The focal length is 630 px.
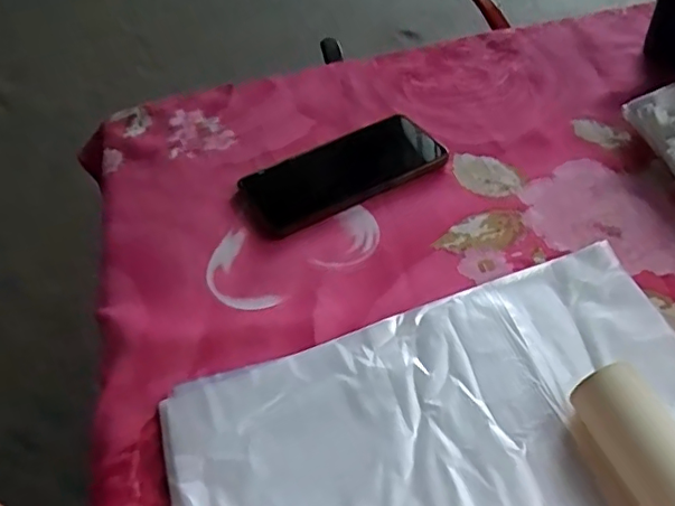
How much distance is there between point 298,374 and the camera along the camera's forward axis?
0.39m

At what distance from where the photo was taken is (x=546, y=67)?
0.60m

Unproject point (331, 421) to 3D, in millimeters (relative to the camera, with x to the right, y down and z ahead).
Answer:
(-3, 98, 365)

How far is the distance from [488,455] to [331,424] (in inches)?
3.51

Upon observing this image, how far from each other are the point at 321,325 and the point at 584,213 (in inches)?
8.49

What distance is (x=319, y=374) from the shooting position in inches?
15.18

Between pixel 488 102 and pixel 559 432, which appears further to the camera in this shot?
pixel 488 102

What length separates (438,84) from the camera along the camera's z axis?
600mm

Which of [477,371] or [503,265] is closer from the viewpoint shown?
[477,371]

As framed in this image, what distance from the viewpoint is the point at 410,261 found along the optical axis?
1.475 feet

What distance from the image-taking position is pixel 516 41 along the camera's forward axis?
0.64 metres

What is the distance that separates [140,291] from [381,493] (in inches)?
9.29

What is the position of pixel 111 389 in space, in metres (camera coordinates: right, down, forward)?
(-0.145, 0.087, 0.410)

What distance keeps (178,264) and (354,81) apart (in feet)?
0.93

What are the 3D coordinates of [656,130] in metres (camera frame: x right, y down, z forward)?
(0.251, -0.096, 0.486)

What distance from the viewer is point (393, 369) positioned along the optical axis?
37.9 centimetres

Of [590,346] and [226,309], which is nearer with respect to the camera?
[590,346]

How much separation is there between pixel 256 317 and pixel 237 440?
9.3 centimetres

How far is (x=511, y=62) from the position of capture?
61.8cm

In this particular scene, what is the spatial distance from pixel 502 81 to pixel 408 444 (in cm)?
38.6

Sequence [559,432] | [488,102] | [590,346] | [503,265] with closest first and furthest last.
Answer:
1. [559,432]
2. [590,346]
3. [503,265]
4. [488,102]

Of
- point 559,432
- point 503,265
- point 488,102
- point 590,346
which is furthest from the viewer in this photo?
point 488,102

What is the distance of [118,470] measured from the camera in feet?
1.22
